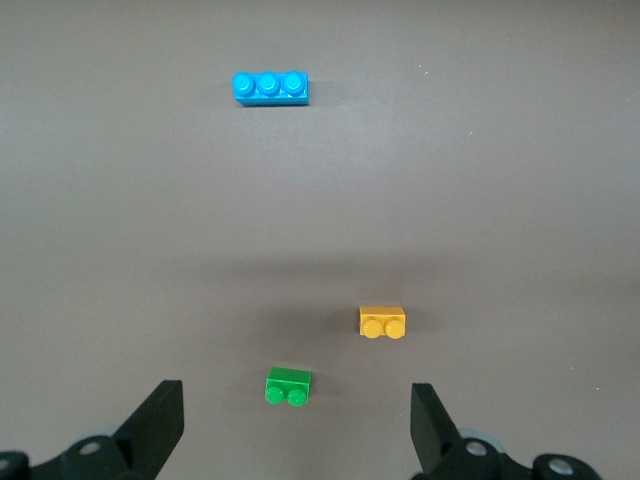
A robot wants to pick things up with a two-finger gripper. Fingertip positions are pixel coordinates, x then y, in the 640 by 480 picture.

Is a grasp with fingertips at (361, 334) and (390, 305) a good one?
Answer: No

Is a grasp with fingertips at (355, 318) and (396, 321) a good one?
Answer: No

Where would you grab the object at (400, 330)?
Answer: [[355, 321], [407, 320]]

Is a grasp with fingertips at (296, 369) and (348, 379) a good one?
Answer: No

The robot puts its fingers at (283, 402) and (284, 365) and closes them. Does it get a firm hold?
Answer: Yes

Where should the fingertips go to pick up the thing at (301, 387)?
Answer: [[262, 380], [314, 388]]

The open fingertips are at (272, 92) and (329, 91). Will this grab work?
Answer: No

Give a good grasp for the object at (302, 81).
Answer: [[272, 68], [273, 110]]

